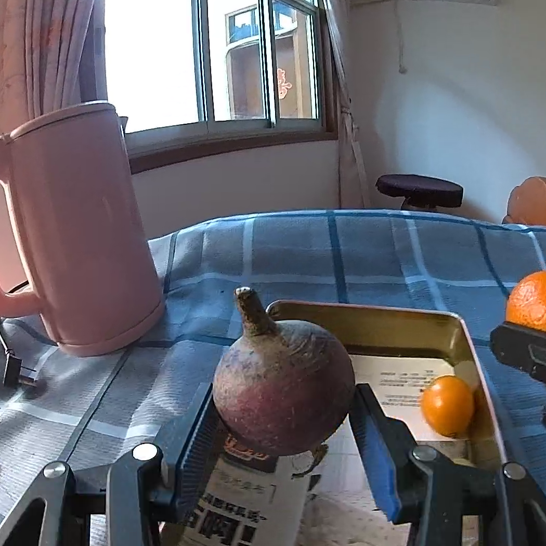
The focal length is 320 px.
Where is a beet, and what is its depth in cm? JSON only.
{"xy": [283, 387], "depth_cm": 9.0}
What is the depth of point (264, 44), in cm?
136.5
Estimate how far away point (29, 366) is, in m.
0.248
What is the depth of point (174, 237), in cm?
40.3
